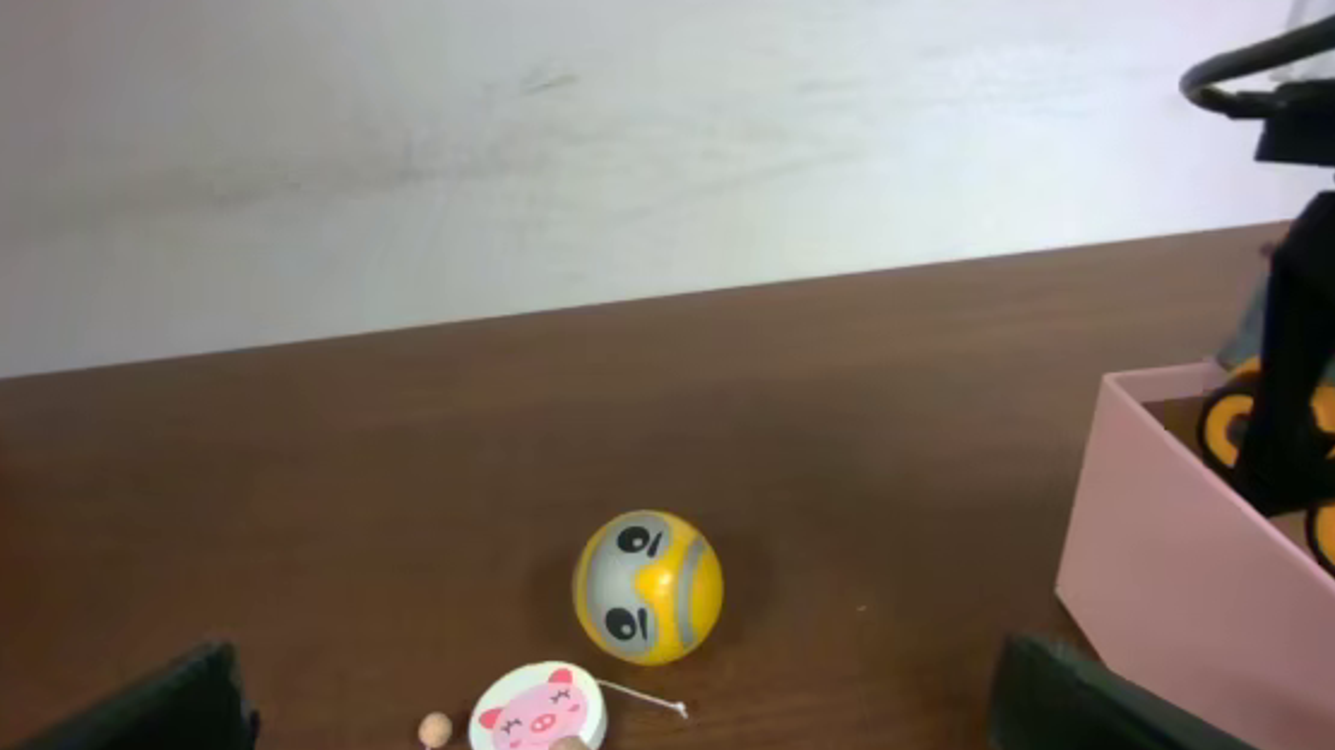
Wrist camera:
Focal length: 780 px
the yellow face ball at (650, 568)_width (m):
0.056
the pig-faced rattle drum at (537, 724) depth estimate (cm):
28.0
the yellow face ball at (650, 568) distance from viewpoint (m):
0.282
